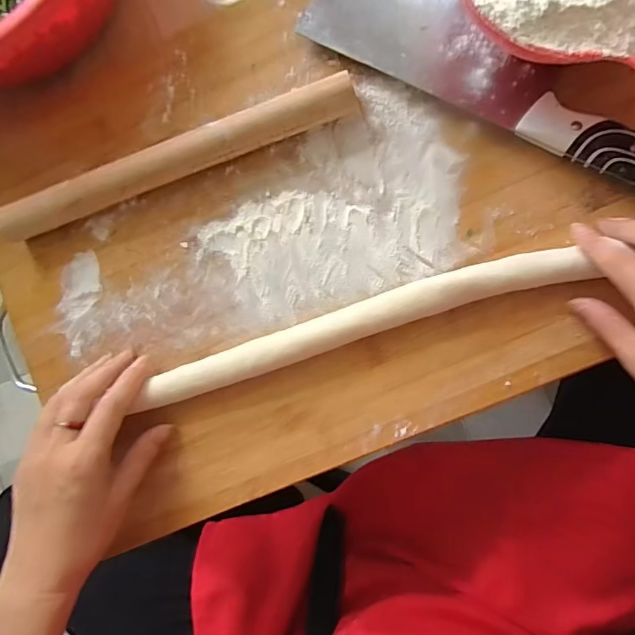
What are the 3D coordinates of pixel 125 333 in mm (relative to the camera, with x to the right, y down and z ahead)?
(-140, 12, 370)

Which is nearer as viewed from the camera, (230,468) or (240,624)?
(230,468)

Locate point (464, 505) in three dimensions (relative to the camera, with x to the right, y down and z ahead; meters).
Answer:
(0.148, 0.188, 0.465)

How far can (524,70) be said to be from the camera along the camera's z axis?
316 millimetres

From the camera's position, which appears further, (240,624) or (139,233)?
(240,624)

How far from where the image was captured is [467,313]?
318mm

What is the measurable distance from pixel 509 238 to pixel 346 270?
115mm

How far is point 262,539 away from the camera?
1.757ft

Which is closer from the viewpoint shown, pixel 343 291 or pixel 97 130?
pixel 343 291

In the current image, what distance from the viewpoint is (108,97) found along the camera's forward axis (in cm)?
39.8

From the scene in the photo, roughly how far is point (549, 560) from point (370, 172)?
13.82 inches

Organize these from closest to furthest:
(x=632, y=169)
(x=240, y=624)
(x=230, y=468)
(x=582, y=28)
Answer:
(x=582, y=28) < (x=632, y=169) < (x=230, y=468) < (x=240, y=624)

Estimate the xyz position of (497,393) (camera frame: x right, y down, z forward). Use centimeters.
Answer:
(12.4, 5.2, 31.7)

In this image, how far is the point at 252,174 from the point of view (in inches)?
14.09

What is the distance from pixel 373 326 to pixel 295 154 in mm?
139

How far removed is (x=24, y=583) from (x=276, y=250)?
10.11 inches

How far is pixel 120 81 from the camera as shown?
1.295ft

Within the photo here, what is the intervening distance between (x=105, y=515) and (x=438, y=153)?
329 mm

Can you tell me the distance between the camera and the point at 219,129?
0.333 m

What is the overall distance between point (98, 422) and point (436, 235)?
0.257 m

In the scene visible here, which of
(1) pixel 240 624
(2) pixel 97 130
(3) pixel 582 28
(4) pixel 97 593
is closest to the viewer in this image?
(3) pixel 582 28

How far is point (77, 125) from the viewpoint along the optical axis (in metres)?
0.397

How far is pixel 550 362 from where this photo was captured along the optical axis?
1.025 feet
